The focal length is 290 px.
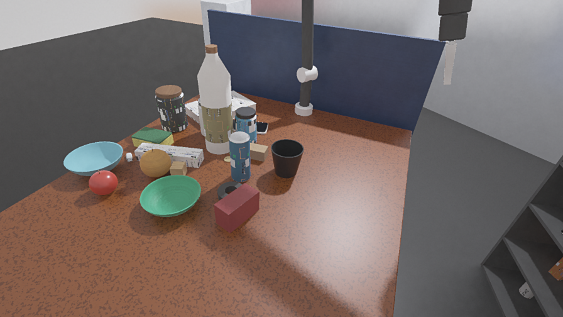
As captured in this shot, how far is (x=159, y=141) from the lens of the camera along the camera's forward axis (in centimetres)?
86.6

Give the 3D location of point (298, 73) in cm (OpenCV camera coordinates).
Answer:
(6.1, -30.9, 105.2)

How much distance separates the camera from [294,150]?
0.834m

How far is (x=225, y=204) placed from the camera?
639 millimetres

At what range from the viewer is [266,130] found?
1.013m

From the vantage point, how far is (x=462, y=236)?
1.656 meters

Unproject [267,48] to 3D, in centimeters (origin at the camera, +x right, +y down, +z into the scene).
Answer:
(-5.4, -43.7, 115.5)

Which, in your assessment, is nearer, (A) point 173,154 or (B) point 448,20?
(B) point 448,20

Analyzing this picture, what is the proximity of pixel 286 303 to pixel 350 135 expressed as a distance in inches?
25.48

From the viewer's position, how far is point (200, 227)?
660 millimetres

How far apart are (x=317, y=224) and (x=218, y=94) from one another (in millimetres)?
428

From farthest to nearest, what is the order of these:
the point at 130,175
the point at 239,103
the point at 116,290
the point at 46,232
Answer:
the point at 239,103
the point at 130,175
the point at 46,232
the point at 116,290

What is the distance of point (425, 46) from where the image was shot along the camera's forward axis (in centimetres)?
94.0

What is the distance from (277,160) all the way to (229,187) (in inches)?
5.76

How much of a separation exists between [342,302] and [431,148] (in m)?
2.213

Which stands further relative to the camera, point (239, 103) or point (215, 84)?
point (239, 103)

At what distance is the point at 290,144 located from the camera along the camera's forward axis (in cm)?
83.3
